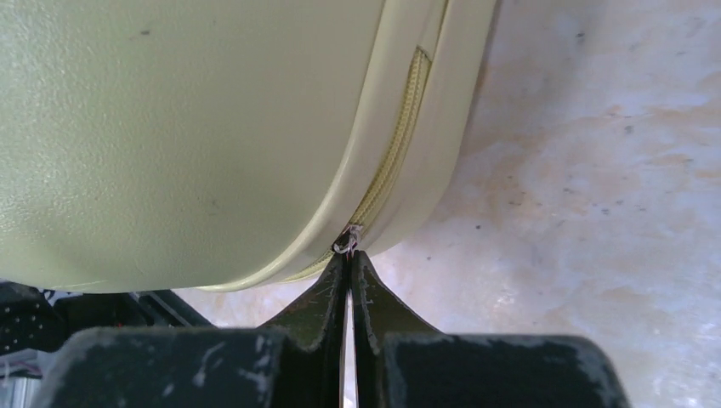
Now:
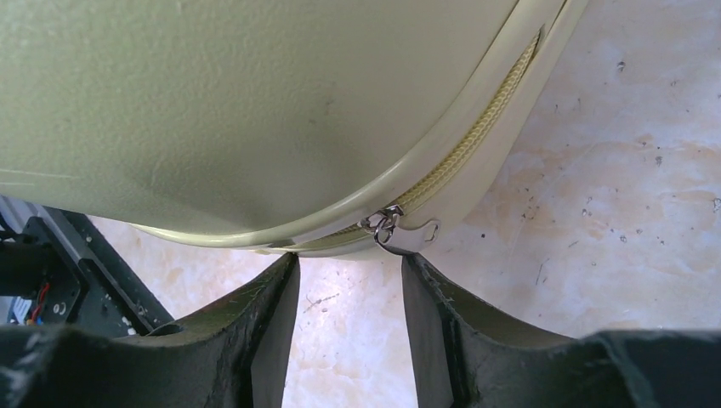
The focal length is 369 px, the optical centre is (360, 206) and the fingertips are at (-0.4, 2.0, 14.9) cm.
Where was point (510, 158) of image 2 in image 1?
[487, 150]
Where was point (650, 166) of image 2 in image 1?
[621, 136]
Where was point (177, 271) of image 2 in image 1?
[222, 297]
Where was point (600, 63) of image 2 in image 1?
[559, 38]
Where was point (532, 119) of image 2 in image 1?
[502, 107]
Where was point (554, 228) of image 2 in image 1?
[541, 210]
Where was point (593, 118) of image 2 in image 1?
[560, 97]
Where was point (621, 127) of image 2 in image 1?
[589, 101]
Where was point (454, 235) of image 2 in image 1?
[450, 230]
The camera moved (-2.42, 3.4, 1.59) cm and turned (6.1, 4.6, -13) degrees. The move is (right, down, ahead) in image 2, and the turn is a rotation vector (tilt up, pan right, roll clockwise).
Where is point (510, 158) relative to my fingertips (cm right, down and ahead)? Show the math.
Match in image 1: (487, 150)
Lens distortion: small
With the camera's turn undone = (487, 150) rotated by (-6.1, -4.6, 13) degrees = (459, 216)
Disparity in y = 216 − 158 = 58 px
Pixels from centre = 216 − 206 = 10 px
Depth = (focal length × move down − pixels from centre × move ahead) ÷ disparity = (369 × 3.4 − 10 × 1.59) ÷ 58 = (1254.6 − 15.9) ÷ 58 = 1238.7 ÷ 58 = 21.4 cm
Right of the camera = (x − centre x) × depth ÷ focal length = (510 − 360) × 21.4 ÷ 369 = 8.7 cm
Down from the camera = (y − centre y) × depth ÷ focal length = (158 − 206) × 21.4 ÷ 369 = -2.8 cm
Offset = (right, down, depth) − fingertips = (8.7, -2.8, 21.4) − (-0.4, 2.0, 14.9) = (9.1, -4.8, 6.5) cm
If I closed now, would that point be between the fingertips? no
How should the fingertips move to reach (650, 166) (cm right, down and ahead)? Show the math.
Match in image 1: (621, 136)
Lens distortion: small
With the camera's turn undone = (621, 136) rotated by (-6.1, -4.6, 13) degrees = (582, 232)
Disparity in x = 582 − 650 = -68 px
Pixels from centre = 582 − 360 = 222 px
Depth = (focal length × move right − pixels from centre × move ahead) ÷ disparity = (369 × (-2.42) − 222 × 1.59) ÷ (-68) = (-892.98 − 352.98) ÷ (-68) = -1245.96 ÷ (-68) = 18.3 cm
Right of the camera ≈ 14.6 cm
Down from the camera ≈ -2.0 cm
Offset = (right, down, depth) − fingertips = (14.6, -2.0, 18.3) − (-0.4, 2.0, 14.9) = (15.0, -4.0, 3.4) cm
If I closed now, would that point be between the fingertips? no
